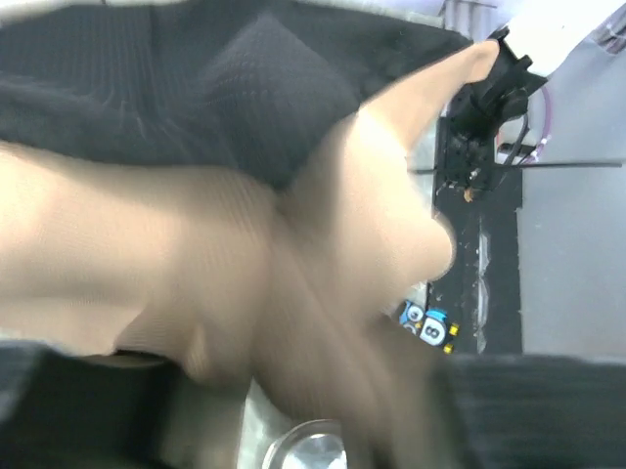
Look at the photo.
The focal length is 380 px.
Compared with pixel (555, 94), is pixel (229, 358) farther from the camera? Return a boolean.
false

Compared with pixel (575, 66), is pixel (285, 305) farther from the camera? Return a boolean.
false

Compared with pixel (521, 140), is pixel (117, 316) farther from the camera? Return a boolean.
false

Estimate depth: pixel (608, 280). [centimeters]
49.8

